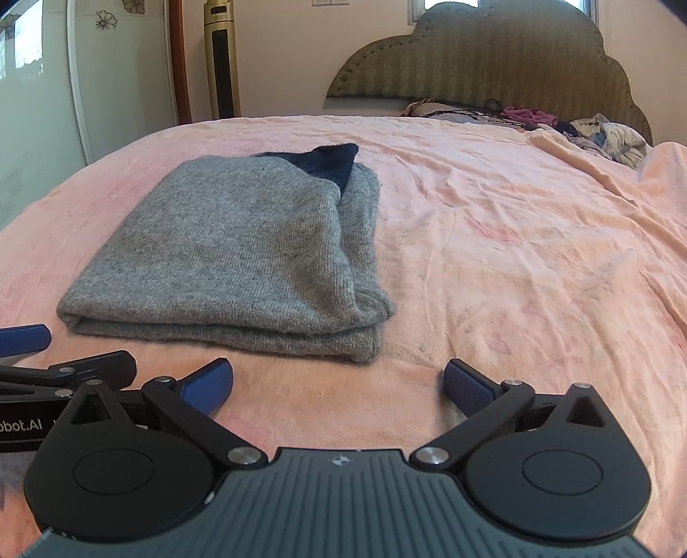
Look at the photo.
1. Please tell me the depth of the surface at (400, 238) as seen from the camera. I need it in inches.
roughly 9.1 inches
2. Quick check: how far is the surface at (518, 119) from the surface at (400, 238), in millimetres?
roughly 1354 millimetres
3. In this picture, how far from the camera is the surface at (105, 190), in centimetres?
roughly 35.7 centimetres
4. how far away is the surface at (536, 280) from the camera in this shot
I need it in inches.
roughly 7.4 inches
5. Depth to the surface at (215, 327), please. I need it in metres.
roughly 0.149 metres
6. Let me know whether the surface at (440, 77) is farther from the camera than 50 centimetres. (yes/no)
yes
